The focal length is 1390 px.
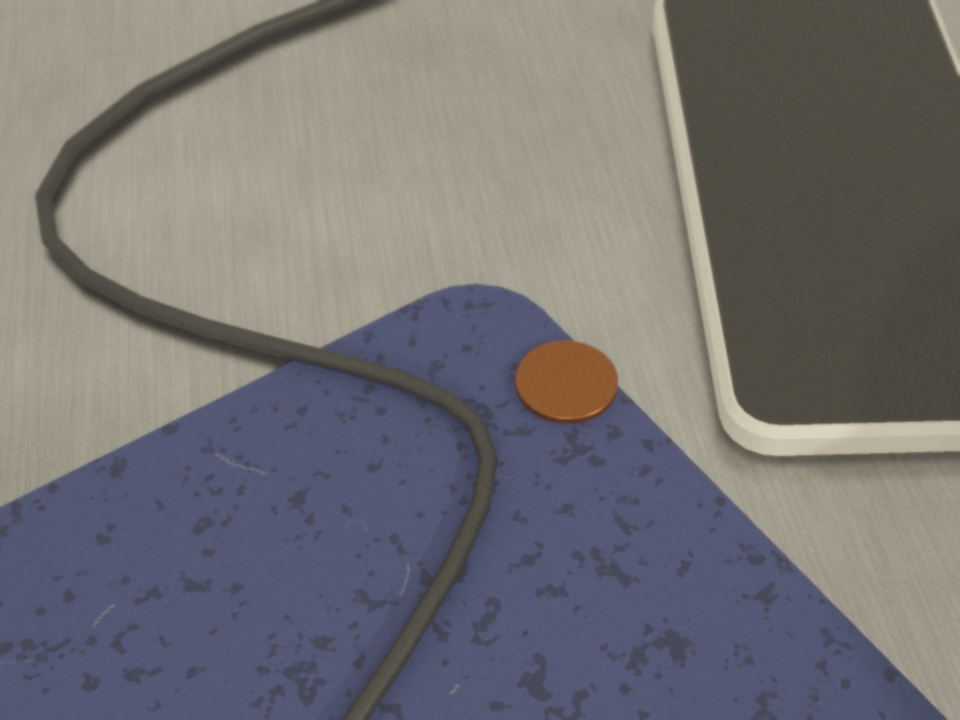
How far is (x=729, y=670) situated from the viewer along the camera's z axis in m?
0.232

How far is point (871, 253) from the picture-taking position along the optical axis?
0.932 feet

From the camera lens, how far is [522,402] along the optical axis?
0.269 meters

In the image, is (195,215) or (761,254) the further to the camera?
(195,215)

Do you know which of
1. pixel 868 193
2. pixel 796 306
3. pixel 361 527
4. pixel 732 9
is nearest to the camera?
pixel 361 527

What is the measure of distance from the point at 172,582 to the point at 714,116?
0.518 feet

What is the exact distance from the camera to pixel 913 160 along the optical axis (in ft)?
0.992

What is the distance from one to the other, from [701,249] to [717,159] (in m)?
0.028

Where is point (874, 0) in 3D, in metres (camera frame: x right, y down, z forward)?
(0.097, -0.088, 0.341)

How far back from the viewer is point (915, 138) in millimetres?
307

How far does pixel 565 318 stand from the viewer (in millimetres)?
285

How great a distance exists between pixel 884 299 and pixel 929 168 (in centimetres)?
4.2

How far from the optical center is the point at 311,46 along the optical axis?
34.6 centimetres

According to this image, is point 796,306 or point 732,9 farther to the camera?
point 732,9

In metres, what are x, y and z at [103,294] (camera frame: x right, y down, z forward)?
(-0.078, -0.014, 0.289)

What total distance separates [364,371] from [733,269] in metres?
0.077

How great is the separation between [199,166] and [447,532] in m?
0.116

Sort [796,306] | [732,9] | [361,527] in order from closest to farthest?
[361,527]
[796,306]
[732,9]

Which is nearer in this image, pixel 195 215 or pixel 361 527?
pixel 361 527

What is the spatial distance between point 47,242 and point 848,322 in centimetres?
16.7

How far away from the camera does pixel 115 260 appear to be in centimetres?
29.8

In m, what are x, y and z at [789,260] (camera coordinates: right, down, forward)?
(0.063, -0.020, 0.283)

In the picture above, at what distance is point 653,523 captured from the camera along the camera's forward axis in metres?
0.251
